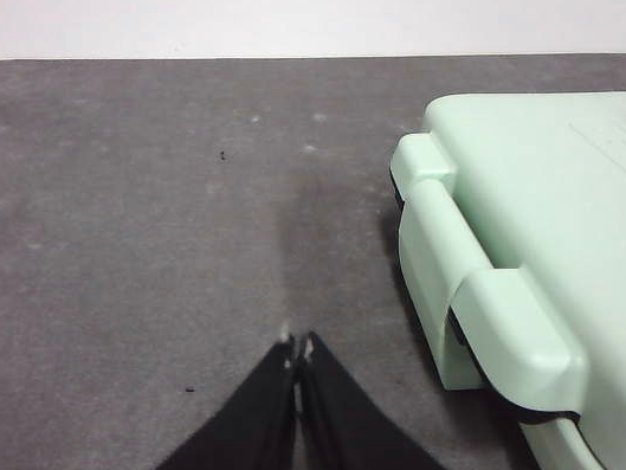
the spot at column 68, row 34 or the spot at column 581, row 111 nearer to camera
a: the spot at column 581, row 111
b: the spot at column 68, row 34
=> a
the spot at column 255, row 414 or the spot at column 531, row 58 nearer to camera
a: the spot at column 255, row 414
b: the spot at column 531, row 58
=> a
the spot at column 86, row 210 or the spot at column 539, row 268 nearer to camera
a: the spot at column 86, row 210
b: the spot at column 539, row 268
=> b
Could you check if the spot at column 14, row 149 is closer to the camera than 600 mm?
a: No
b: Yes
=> b
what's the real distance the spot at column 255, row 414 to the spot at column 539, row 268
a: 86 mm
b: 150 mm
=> b
